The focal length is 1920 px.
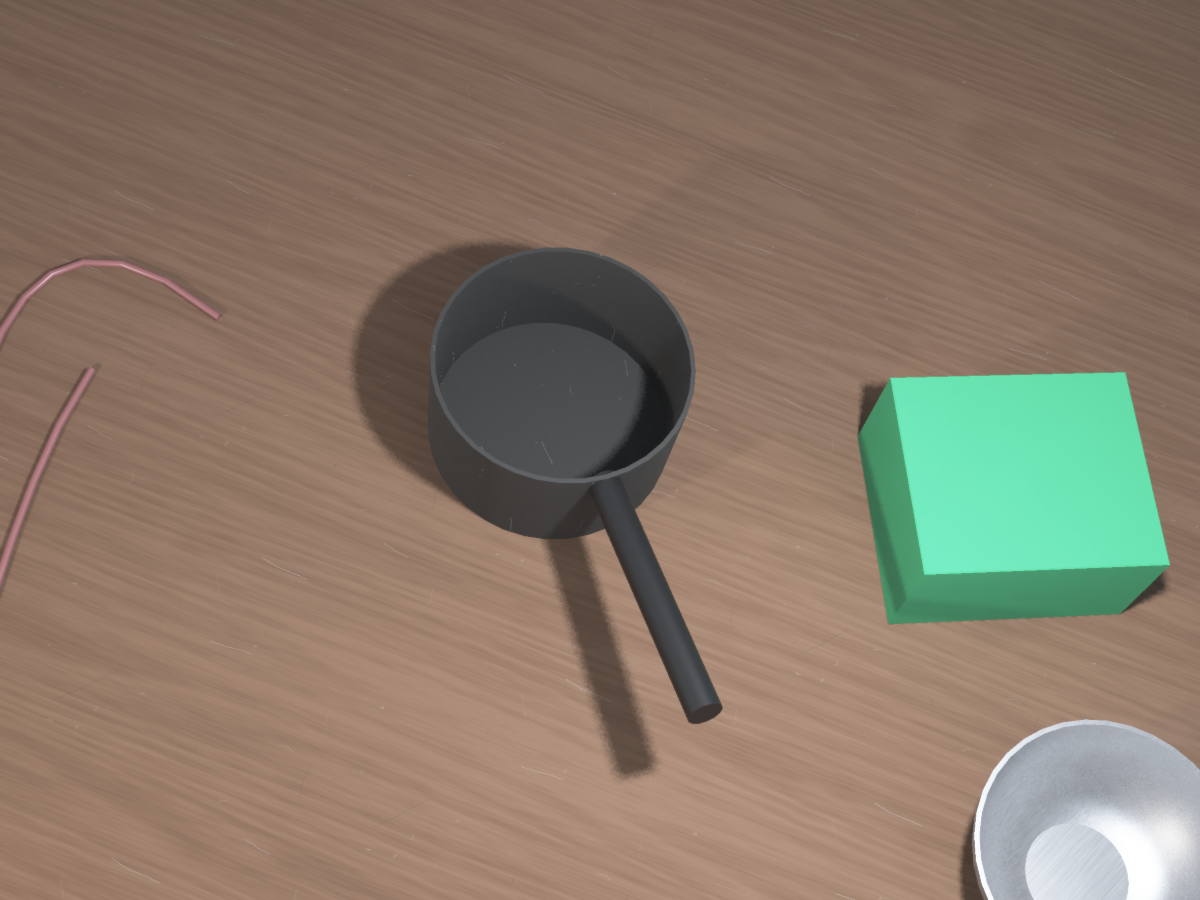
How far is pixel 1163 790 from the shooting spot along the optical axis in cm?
121.3

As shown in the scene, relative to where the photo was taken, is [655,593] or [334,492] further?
[334,492]

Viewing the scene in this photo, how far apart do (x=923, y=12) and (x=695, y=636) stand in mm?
560

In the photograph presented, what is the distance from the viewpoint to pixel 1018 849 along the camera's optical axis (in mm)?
1213

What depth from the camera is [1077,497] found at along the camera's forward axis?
4.040ft

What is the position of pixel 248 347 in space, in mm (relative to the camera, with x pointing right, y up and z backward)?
(-239, 70, -1306)

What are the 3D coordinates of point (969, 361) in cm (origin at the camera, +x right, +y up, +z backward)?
(26.4, 6.3, -137.1)

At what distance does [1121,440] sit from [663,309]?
0.31 metres

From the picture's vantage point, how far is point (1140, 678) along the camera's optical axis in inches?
50.42

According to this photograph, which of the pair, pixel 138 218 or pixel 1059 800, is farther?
pixel 138 218

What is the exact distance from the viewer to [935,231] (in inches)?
55.75

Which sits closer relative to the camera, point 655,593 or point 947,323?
point 655,593

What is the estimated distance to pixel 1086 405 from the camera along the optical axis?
4.140 ft

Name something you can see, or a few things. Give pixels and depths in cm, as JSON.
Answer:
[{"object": "pot", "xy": [569, 408], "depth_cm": 131.1}]

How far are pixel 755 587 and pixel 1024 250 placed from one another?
0.35 meters

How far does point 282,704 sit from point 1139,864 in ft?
1.81

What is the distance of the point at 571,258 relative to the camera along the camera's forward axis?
126.5 cm

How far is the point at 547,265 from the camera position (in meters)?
1.27
